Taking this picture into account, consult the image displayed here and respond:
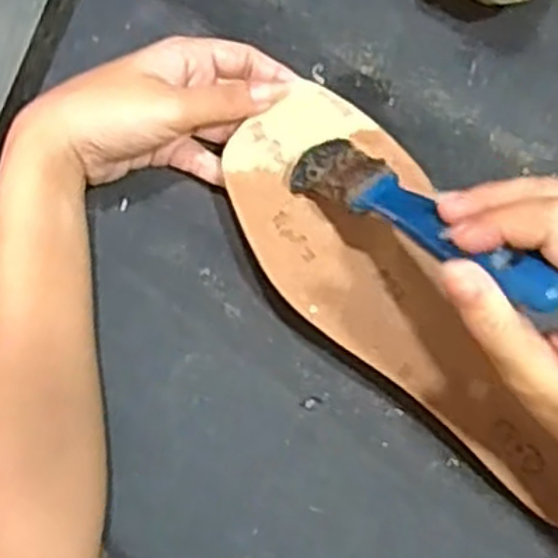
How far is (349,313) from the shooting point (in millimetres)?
395

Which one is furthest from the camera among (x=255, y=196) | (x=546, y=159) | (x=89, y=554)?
(x=546, y=159)

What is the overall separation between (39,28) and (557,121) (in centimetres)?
27.6

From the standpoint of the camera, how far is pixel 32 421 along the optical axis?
0.364m

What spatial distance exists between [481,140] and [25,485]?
0.963 feet

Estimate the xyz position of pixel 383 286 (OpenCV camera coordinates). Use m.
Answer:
(0.047, 0.003, 0.397)

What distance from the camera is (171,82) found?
1.341ft

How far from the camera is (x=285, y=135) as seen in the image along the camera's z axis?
42.0cm

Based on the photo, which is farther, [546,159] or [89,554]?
[546,159]

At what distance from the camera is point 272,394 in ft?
1.369

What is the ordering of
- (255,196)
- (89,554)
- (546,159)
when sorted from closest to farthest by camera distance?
1. (89,554)
2. (255,196)
3. (546,159)

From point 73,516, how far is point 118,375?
79 mm

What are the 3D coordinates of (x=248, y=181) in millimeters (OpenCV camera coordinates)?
(-14, -46, 415)

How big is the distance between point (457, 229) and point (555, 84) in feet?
0.725

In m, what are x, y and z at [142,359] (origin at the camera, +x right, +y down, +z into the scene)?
(-0.065, 0.038, 0.425)

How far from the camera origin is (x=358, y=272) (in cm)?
39.8

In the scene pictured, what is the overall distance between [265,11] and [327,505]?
0.904 feet

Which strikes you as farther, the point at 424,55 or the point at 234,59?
the point at 424,55

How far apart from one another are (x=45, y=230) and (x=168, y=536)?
14.7cm

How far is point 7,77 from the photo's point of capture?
421 millimetres

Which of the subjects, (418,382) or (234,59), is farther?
(234,59)

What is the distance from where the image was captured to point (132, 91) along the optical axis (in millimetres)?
395

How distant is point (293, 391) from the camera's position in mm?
417
